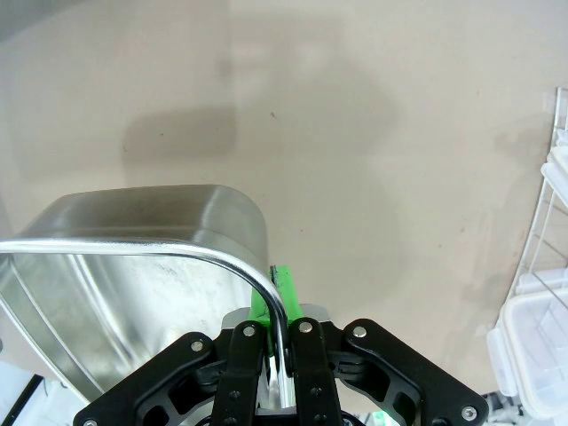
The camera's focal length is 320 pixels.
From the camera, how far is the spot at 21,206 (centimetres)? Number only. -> 27
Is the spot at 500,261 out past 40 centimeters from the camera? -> no
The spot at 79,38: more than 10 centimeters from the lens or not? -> yes
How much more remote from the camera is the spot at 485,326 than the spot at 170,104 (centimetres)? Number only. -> 9
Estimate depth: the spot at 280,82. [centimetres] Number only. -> 22
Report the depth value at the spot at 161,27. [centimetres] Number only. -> 20
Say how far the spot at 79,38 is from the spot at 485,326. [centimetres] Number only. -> 52
